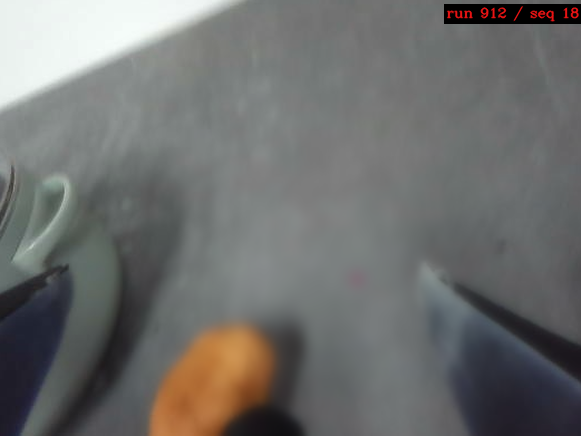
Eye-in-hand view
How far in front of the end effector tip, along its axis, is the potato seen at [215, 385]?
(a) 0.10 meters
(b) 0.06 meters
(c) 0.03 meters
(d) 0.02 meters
(a) 0.10 meters
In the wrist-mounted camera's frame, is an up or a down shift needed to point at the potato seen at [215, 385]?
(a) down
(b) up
(a) down
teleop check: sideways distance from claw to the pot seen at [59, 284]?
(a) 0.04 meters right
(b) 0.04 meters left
(b) 0.04 meters left
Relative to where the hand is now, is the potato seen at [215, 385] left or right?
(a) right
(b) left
(b) left
